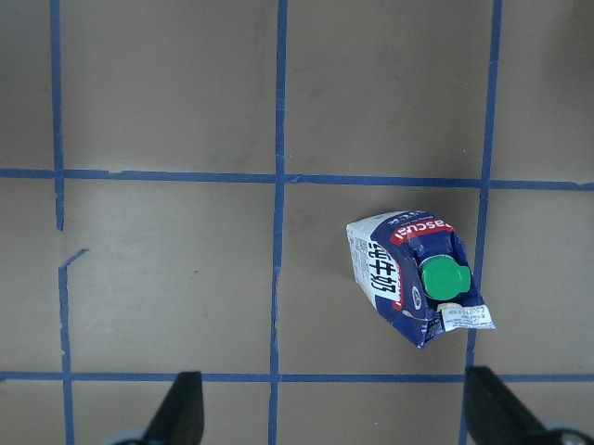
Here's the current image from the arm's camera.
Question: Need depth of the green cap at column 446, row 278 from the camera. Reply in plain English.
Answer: About 31.1 centimetres.

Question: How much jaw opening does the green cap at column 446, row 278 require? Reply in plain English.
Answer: Approximately 3.5 centimetres.

